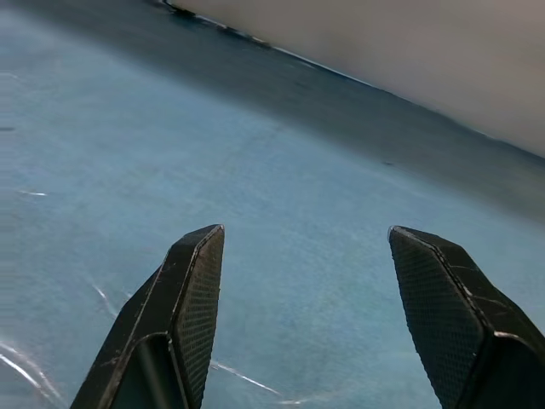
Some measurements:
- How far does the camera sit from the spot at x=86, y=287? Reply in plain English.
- I'd estimate 15.1 cm.
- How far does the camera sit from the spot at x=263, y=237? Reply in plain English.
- I'd estimate 20.6 cm.
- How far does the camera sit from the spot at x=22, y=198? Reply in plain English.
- I'd estimate 17.9 cm.
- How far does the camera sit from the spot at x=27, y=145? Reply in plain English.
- I'd estimate 21.2 cm.
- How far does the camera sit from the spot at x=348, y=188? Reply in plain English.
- I'd estimate 27.3 cm.
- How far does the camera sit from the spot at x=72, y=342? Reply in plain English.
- I'd estimate 13.2 cm.
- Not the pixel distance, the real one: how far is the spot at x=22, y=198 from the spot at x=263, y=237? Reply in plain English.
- That's roughly 13.4 cm.
